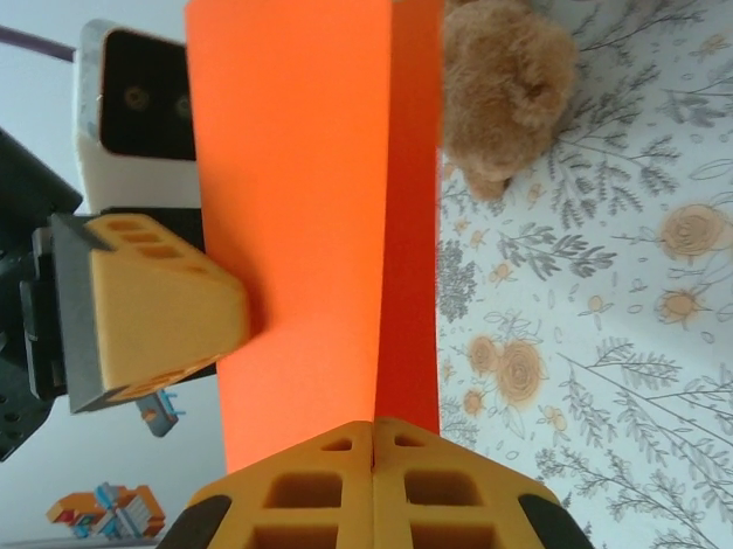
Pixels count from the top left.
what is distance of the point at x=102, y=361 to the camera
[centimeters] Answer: Around 11.1 centimeters
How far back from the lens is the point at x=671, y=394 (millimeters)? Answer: Around 226 millimeters
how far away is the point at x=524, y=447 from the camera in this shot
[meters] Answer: Around 0.308 meters
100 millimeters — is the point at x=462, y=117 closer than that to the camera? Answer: No
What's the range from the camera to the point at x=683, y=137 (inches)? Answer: Around 9.5 inches
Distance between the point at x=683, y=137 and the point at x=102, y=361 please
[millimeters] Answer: Around 282 millimeters
